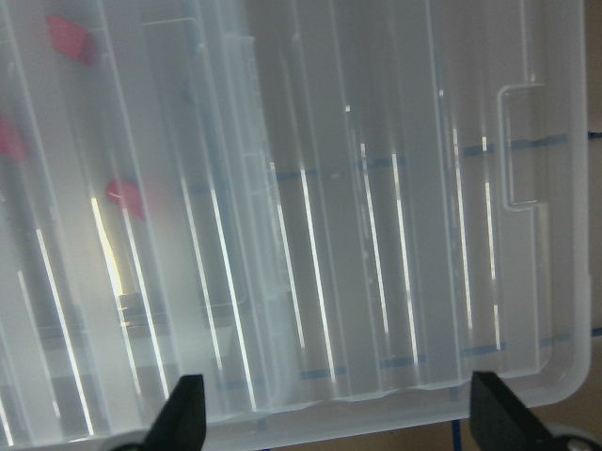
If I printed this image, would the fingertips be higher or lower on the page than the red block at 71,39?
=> lower
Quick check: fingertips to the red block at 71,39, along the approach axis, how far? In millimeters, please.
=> ~141 mm
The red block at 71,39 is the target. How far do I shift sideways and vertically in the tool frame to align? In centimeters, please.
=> 16.5 cm left; 16.9 cm up
